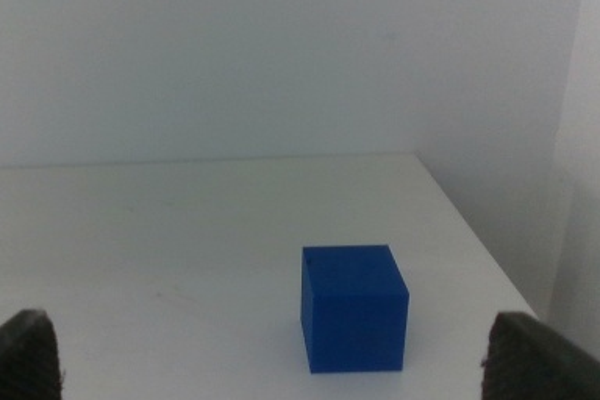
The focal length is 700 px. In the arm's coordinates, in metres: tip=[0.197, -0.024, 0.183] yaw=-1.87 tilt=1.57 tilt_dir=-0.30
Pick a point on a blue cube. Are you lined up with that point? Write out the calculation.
Blue cube: at (353, 310)
Spot straight below the gripper: below the picture
Gap right in the picture ≈ 0.052 m
Gap up in the picture ≈ 0.219 m
Picture right, in the arm's axes = (cos(yaw), sin(yaw)) = (cos(-1.87), sin(-1.87)) = (-0.295, -0.956)
Picture up, in the arm's axes = (-sin(yaw), cos(yaw)) = (0.956, -0.295)
Move = gap right · picture right + gap up · picture up = 0.052 · (-0.295, -0.956) + 0.219 · (0.956, -0.295) = (0.194, -0.114) m
Target = tip + move = (0.197, -0.024) + (0.194, -0.114) = (0.391, -0.138) m
Distance to move = √(0.194² + (-0.114)²) = 0.225 m
Lined up (within 0.02 m)? 0.225 ≥ 0.02, so no
